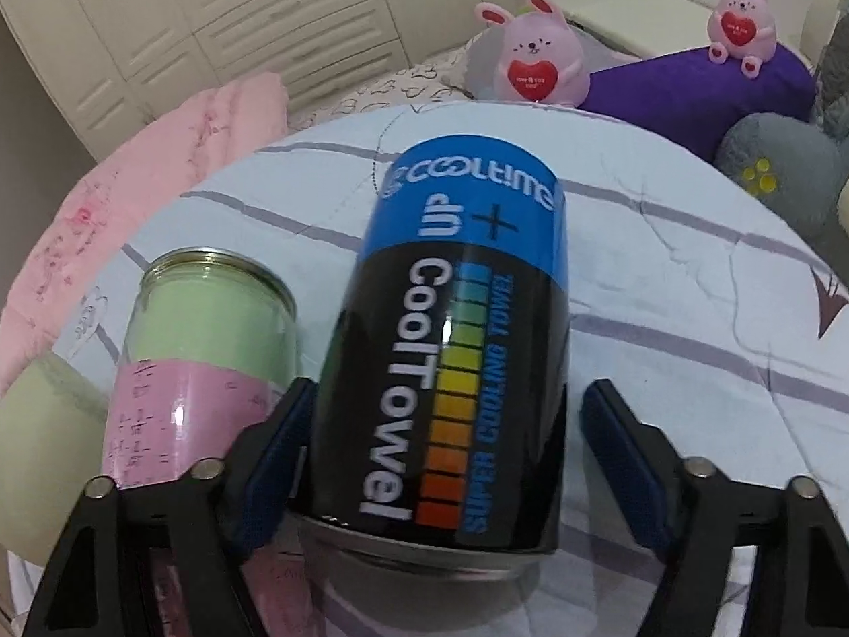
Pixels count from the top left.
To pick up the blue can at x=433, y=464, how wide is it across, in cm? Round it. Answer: About 5 centimetres, judging by the image.
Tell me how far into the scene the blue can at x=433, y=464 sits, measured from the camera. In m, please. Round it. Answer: About 0.07 metres.
